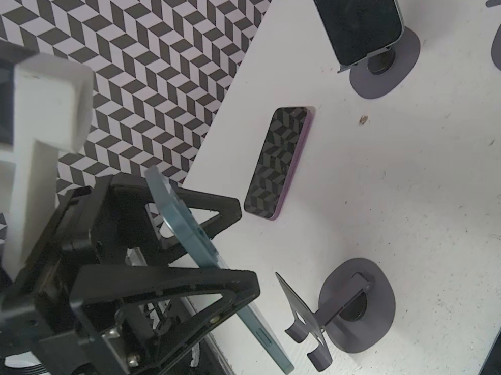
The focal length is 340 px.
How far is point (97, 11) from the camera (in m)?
0.520
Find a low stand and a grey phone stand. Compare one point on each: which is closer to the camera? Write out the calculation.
Low stand: pixel (381, 71), depth ≈ 39.0 cm
Grey phone stand: pixel (357, 303), depth ≈ 32.8 cm
Depths: 32.8 < 39.0
Closer: grey phone stand
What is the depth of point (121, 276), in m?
0.147
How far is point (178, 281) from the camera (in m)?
0.155
